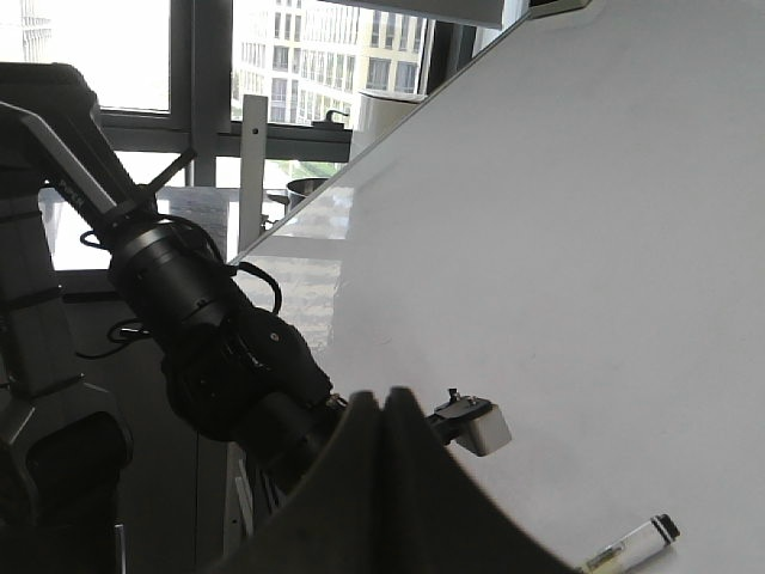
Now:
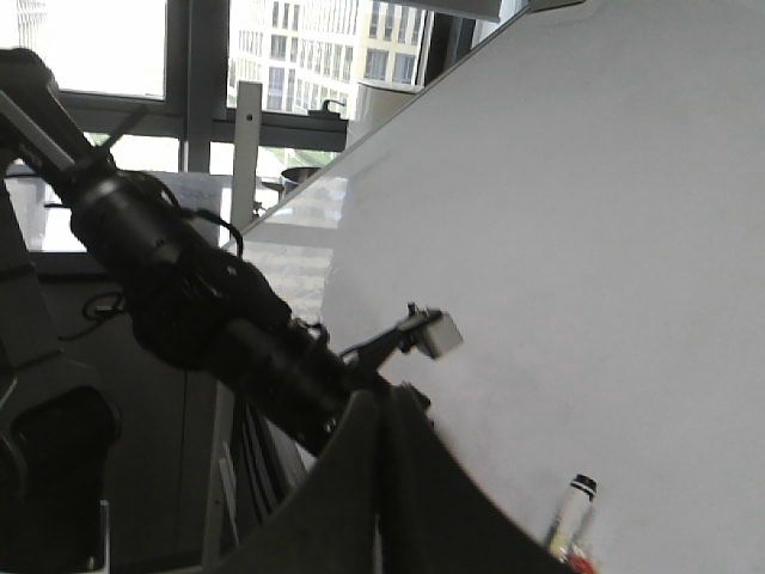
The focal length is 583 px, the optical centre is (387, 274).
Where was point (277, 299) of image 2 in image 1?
moved
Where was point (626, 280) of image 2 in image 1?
[640, 287]
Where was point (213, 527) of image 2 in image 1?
[227, 542]
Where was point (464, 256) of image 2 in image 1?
[474, 266]
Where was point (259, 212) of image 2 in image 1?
[267, 225]
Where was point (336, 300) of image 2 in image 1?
[346, 314]
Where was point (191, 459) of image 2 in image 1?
[204, 474]
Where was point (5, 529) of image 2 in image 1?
[21, 553]
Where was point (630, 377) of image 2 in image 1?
[647, 387]
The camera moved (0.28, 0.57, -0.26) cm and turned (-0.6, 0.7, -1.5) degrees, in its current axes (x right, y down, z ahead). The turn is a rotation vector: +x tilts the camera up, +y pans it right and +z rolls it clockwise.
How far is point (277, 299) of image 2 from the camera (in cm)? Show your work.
In image 1: it moved, so can't triangulate
Estimated depth ~ 35.7 cm
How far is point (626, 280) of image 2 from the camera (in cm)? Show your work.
In image 1: (640, 287)
Lens distortion: small
With the camera's turn undone = (640, 287) rotated by (0.6, -0.7, 1.5) degrees = (631, 287)
Disparity in y = 287 - 280 = 7 px, too small to triangulate
Estimated depth ~ 44.6 cm
